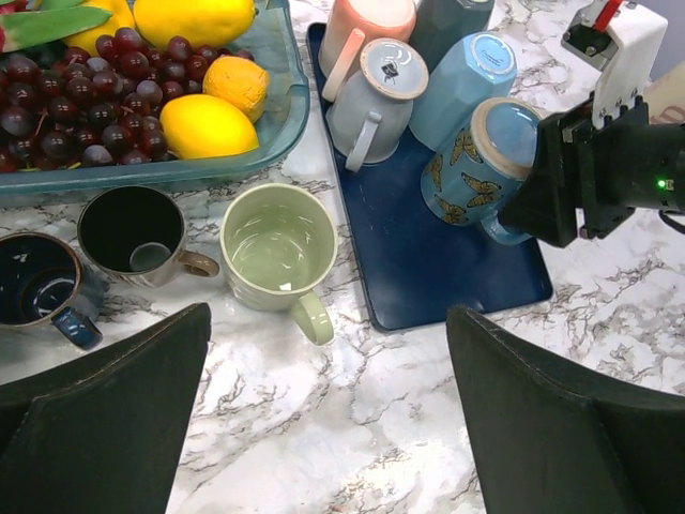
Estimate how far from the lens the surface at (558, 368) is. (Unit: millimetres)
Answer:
87 millimetres
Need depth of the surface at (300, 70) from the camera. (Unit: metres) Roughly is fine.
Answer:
0.37 metres
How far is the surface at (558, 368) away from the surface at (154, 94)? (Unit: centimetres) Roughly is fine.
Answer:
38 centimetres
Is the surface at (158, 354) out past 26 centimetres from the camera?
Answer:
No
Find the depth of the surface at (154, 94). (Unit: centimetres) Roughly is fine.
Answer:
36 centimetres
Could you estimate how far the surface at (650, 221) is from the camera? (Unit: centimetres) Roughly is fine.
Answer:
54 centimetres
